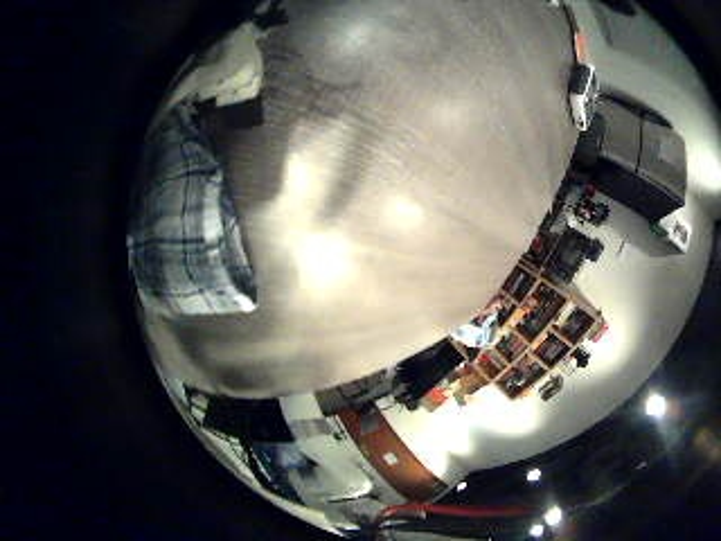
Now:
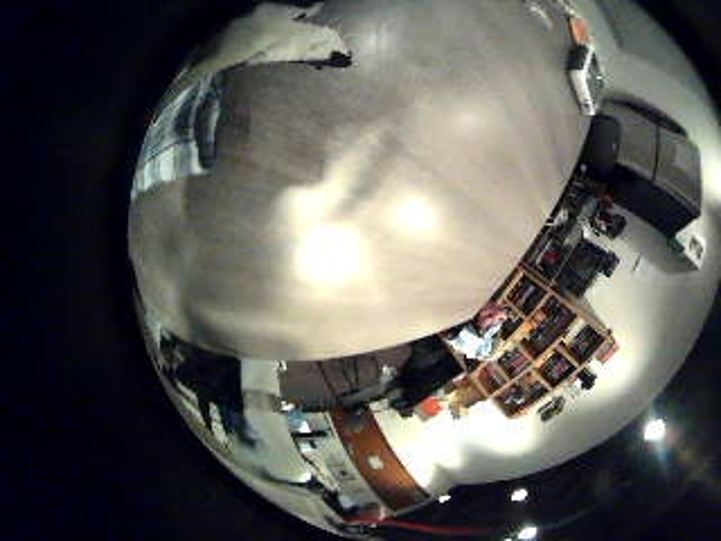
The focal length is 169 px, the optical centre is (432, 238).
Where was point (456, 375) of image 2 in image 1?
[457, 364]
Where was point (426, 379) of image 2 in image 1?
[429, 371]
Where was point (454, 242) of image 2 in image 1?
[472, 266]
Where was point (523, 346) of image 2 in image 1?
[519, 330]
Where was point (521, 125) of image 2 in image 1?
[529, 161]
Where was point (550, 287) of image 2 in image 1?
[540, 274]
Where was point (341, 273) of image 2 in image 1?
[390, 312]
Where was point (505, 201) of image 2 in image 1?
[511, 224]
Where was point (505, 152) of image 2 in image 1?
[515, 187]
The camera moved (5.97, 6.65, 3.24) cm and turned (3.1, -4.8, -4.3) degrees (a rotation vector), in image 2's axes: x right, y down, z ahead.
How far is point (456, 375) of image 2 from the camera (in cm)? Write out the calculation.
Match in image 1: (457, 364)
Lens distortion: too large to triangulate
Estimated depth ≈ 182.3 cm
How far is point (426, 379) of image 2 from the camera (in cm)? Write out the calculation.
Match in image 1: (429, 371)
Lens distortion: too large to triangulate
Estimated depth ≈ 188.1 cm
